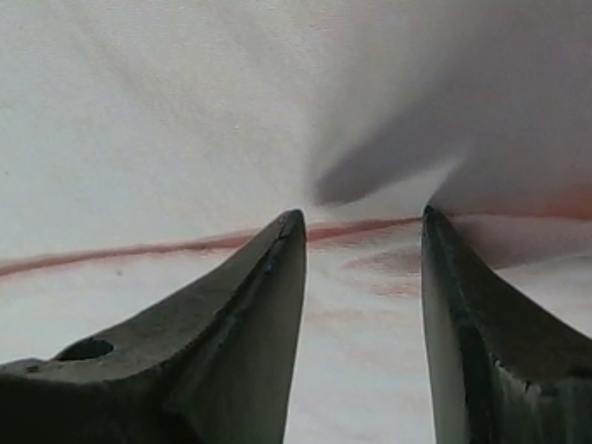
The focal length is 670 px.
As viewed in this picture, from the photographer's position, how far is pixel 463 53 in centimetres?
11.3

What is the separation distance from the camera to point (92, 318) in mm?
258

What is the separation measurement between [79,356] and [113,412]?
0.03 metres

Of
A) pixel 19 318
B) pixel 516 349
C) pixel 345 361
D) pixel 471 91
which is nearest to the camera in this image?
pixel 516 349

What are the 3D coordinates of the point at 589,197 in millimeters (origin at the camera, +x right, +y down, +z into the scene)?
(58, -5, 127)

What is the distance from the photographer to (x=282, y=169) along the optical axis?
156 mm

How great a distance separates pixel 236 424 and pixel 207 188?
0.09 metres

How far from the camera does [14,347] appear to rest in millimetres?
303

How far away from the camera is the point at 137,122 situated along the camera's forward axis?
16.4cm

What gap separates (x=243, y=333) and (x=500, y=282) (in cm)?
3.8

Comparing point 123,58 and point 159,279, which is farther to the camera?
point 159,279

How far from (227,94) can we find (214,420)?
7.9 centimetres

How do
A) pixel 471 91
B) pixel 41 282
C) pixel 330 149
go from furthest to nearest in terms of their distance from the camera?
pixel 41 282 > pixel 330 149 > pixel 471 91

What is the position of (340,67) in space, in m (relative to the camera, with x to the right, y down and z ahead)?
(0.009, -0.030, 0.126)

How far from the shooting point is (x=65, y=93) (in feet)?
0.55

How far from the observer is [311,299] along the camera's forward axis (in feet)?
0.62

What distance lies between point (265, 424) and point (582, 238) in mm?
72

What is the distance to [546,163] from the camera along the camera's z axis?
124 millimetres

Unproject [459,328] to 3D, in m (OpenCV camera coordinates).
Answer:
(0.021, 0.013, 0.085)

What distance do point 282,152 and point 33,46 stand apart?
6.2cm

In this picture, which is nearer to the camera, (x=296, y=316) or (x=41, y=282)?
(x=296, y=316)

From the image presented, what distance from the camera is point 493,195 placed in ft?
0.45

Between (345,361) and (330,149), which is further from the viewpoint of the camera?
(345,361)
